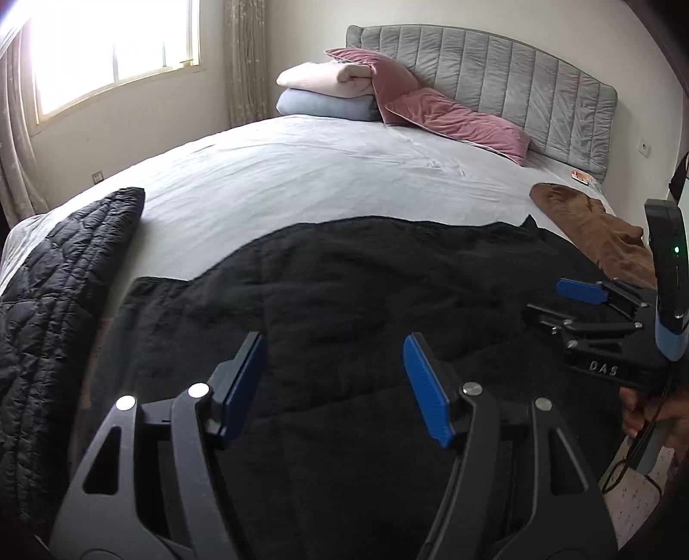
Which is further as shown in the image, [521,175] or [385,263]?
[521,175]

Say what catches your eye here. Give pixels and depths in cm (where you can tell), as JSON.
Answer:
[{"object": "bed", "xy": [302, 172], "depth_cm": 57.0}, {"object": "black quilted jacket", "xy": [65, 302]}]

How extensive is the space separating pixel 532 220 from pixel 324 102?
1.185 meters

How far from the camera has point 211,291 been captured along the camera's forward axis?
0.221 meters

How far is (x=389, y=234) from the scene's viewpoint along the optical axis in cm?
25.0

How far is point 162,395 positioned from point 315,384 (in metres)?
0.119

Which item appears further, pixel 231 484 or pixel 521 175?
pixel 521 175

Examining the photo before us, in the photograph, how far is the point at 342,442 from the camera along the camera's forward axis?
0.140 meters

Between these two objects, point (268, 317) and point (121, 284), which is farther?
point (121, 284)

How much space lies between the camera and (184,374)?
6.71 inches

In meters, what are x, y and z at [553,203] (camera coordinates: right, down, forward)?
(0.538, -0.167, 0.472)

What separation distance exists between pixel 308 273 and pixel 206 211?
321 mm

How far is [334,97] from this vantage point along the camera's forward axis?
1118 mm

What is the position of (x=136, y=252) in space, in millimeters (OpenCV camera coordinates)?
(-319, -31, 340)

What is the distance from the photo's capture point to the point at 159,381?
0.527 feet

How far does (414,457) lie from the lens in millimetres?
130

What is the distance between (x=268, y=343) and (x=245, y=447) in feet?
0.259

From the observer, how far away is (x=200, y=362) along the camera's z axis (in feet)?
0.591
